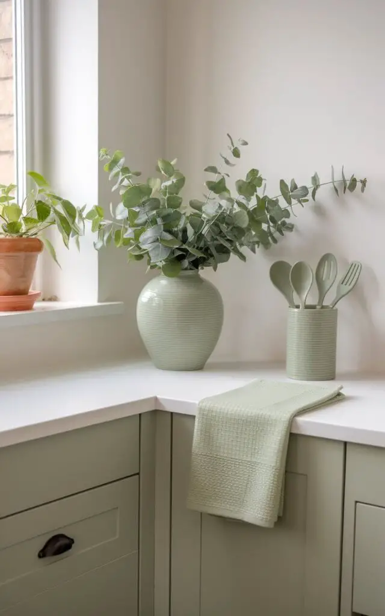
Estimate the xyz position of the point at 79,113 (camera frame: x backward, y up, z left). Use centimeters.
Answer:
(-203, 53, 31)

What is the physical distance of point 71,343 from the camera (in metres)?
2.01

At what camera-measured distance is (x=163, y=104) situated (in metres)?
2.20

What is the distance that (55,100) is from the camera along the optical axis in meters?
2.06

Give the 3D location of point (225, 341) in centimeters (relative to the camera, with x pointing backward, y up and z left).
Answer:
(-215, -10, -10)

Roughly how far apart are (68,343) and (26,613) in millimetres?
815

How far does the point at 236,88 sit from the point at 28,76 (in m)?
0.58

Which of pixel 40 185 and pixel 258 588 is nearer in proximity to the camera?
pixel 258 588

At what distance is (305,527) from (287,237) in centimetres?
87

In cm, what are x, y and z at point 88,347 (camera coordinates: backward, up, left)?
(-205, -11, 29)

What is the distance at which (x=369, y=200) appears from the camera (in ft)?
6.15

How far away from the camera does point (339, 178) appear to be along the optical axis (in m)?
1.92

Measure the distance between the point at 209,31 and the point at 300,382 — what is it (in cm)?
105

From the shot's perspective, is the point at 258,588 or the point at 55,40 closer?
the point at 258,588

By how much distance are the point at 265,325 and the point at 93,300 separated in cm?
49

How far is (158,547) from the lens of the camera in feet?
5.25

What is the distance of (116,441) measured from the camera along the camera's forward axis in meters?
1.49

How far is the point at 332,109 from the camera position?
1906 millimetres

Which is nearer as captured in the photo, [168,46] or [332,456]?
[332,456]

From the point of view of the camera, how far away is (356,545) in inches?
52.6

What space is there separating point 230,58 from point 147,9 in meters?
0.29
